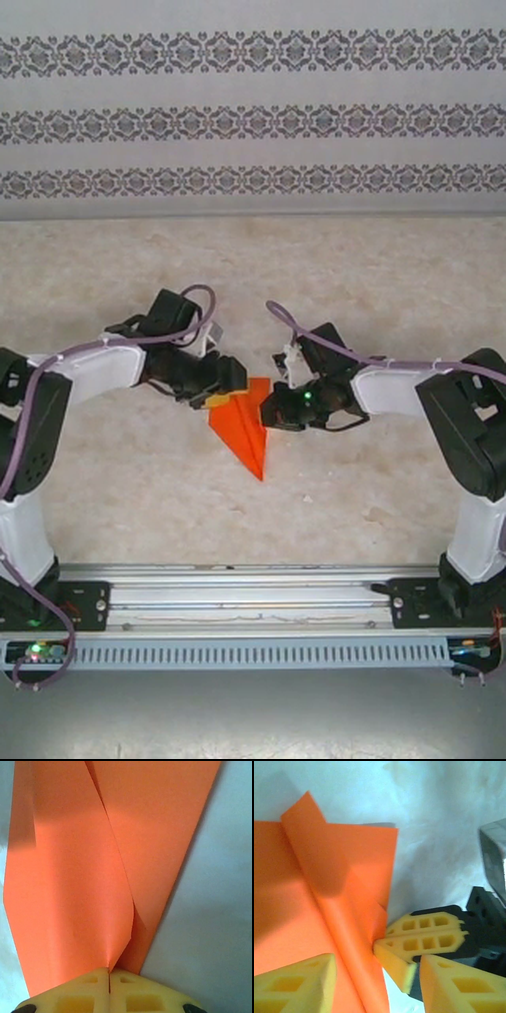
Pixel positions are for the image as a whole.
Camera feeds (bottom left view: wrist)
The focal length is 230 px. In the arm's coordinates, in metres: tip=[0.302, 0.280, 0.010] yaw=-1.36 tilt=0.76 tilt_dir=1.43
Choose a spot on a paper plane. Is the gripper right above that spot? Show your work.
Paper plane: pixel (65, 884)
Going straight down, the gripper lands at: (112, 978)
Error right in the image ≈ -0.022 m
Error up in the image ≈ 0.037 m
Image right, in the arm's axes = (cos(yaw), sin(yaw)) = (cos(-1.36), sin(-1.36)) = (0.209, -0.978)
Image up, in the arm's axes = (-sin(yaw), cos(yaw)) = (0.978, 0.209)
Move = error right × image right + error up × image up = -0.022 × (0.209, -0.978) + 0.037 × (0.978, 0.209) = (0.032, 0.029) m
New position = tip + move = (0.302, 0.280) + (0.032, 0.029) = (0.334, 0.309) m
Length of the move = √(0.032² + 0.029²) = 0.043 m
Lined up (within 0.02 m)? 0.043 ≥ 0.02, so no
